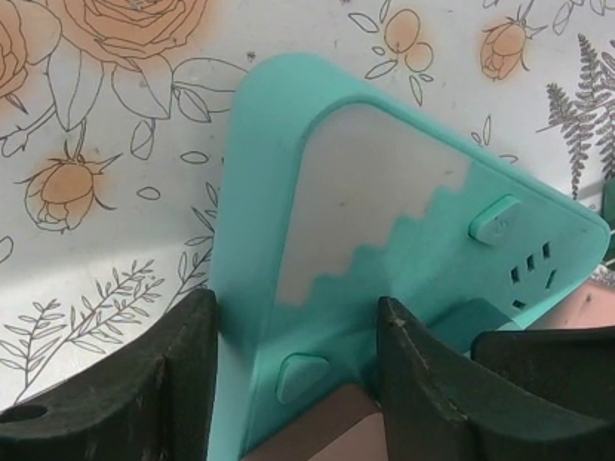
<question>What's the distance from my viewpoint to the teal triangular socket at <384, 217>?
[a] 13.5 cm
[b] 9.5 cm
[c] 6.7 cm</question>
<answer>a</answer>
<question>What's the distance from my viewpoint to the spot at <85, 343>?
[a] 16.3 cm
[b] 29.8 cm</question>
<answer>a</answer>
<question>What's the distance from my viewpoint to the spot at <92, 384>?
[a] 8.5 cm
[b] 16.4 cm</question>
<answer>a</answer>
<question>What's the distance from my viewpoint to the spot at <125, 418>?
[a] 2.9 cm
[b] 7.2 cm
[c] 4.6 cm
[d] 1.9 cm</question>
<answer>b</answer>
<question>What's the distance from my viewpoint to the spot at <225, 82>?
[a] 8.8 cm
[b] 15.5 cm</question>
<answer>b</answer>
